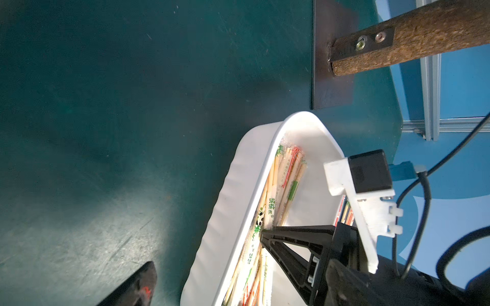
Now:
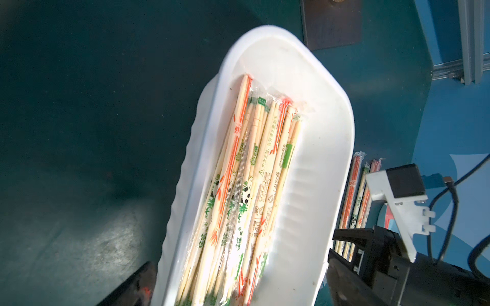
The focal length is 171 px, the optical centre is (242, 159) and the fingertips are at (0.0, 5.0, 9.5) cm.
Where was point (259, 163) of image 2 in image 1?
[273, 194]
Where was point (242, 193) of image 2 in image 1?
[258, 216]
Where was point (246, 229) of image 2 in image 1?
[257, 247]
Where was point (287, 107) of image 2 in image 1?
[297, 152]
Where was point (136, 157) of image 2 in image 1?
[190, 184]
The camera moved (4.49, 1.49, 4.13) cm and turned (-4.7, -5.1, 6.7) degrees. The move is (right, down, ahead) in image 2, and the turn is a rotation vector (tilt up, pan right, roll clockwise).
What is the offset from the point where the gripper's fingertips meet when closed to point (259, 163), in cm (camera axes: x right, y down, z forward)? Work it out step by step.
Match in image 1: (273, 194)
Lens distortion: small
Corrected for the turn = (273, 194) rotated by (4.7, 5.1, -6.7) degrees = (292, 175)
Disparity in x = 292 − 259 = 33 px
Pixels from centre = 292 − 242 = 50 px
Depth = (focal length × move right − pixels from centre × move ahead) ÷ disparity = (171 × 4.49 − 50 × 4.13) ÷ 33 = (767.79 − 206.5) ÷ 33 = 561.29 ÷ 33 = 17.0 cm
Right of the camera = (x − centre x) × depth ÷ focal length = (259 − 242) × 17.0 ÷ 171 = 1.7 cm
Down from the camera = (y − centre y) × depth ÷ focal length = (163 − 159) × 17.0 ÷ 171 = 0.4 cm
Offset = (right, down, depth) − fingertips = (1.7, 0.4, 17.0) − (0.0, 5.0, 9.5) = (1.7, -4.6, 7.5) cm
Would the fingertips close on that exact spot? no
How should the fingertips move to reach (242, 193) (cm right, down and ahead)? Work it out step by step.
Match in image 1: (258, 216)
Lens distortion: small
Corrected for the turn = (258, 216) rotated by (4.7, 5.1, -6.7) degrees = (279, 198)
Disparity in x = 279 − 242 = 37 px
Pixels from centre = 279 − 242 = 37 px
Depth = (focal length × move right − pixels from centre × move ahead) ÷ disparity = (171 × 4.49 − 37 × 4.13) ÷ 37 = (767.79 − 152.81) ÷ 37 = 614.98 ÷ 37 = 16.6 cm
Right of the camera ≈ 0.0 cm
Down from the camera ≈ 3.0 cm
Offset = (right, down, depth) − fingertips = (0.0, 3.0, 16.6) − (0.0, 5.0, 9.5) = (0.0, -2.0, 7.1) cm
Would the fingertips close on that exact spot? no
